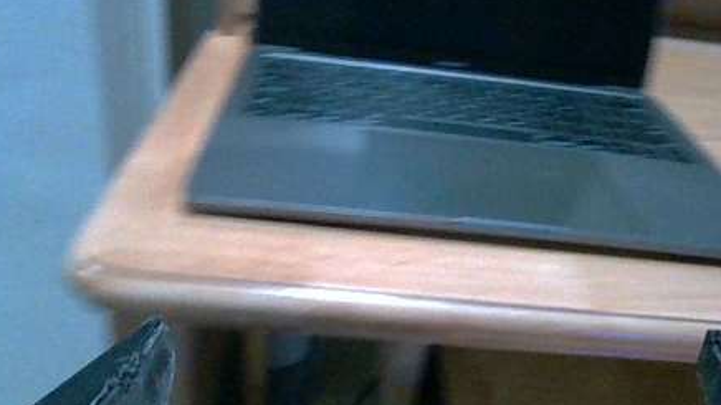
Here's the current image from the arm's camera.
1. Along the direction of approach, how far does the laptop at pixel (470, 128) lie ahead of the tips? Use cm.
29.8
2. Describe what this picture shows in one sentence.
A slightly blurry view shows an open grey laptop with a dark screen on a light wooden table, with the dark tips of a gripper at the lower edges.
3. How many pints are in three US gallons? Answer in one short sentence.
There are 24 US pints in three US gallons.
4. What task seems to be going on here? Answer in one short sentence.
The gripper seems to be approaching a laptop on a wooden table, perhaps to close or move it.
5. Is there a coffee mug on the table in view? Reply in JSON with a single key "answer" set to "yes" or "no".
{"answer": "no"}
